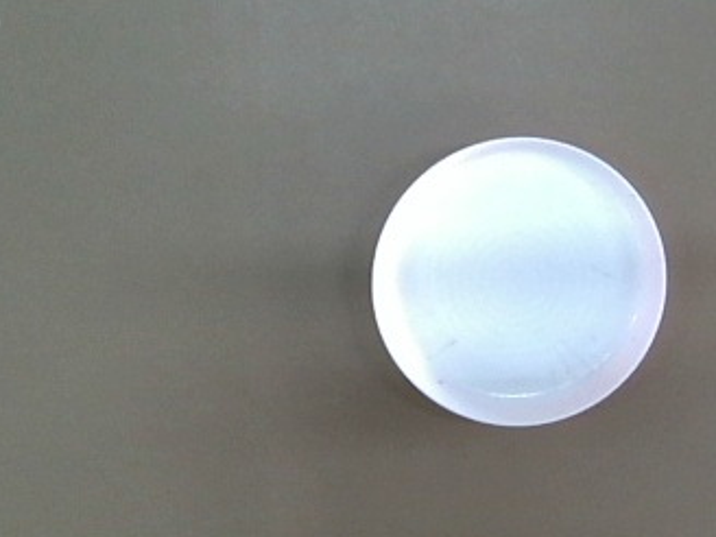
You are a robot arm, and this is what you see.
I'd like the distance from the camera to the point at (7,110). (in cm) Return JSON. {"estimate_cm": 55.4}
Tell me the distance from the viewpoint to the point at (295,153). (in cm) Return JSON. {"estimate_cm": 54.1}
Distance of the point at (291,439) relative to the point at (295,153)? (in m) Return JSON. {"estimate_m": 0.191}
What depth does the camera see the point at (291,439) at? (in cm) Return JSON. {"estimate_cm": 57.4}
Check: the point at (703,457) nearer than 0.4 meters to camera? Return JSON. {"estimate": false}
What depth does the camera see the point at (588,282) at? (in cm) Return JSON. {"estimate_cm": 53.3}
